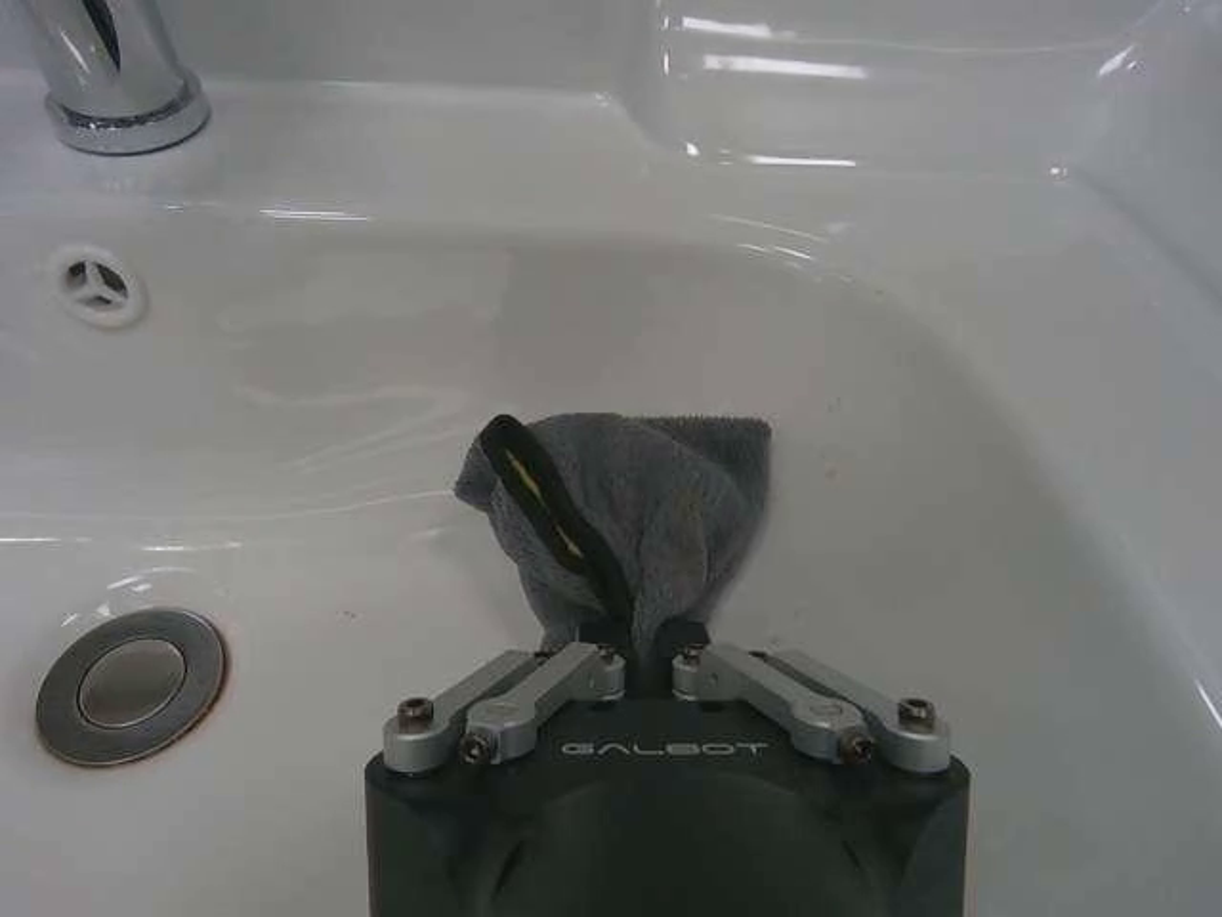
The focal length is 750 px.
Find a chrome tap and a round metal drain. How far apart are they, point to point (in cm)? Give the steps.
Chrome tap: pixel (125, 96), depth ~ 24.9 cm
Round metal drain: pixel (142, 677), depth ~ 26.1 cm
Gap across the image ~ 20.0 cm
Depth gap = 26.1 - 24.9 = 1.2 cm
Total distance = sqrt(gap across the image**2 + depth gap**2) = sqrt(20.0**2 + 1.2**2) = 20.0 cm
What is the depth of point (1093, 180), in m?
0.274
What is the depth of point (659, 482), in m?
0.198
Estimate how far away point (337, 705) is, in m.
0.254
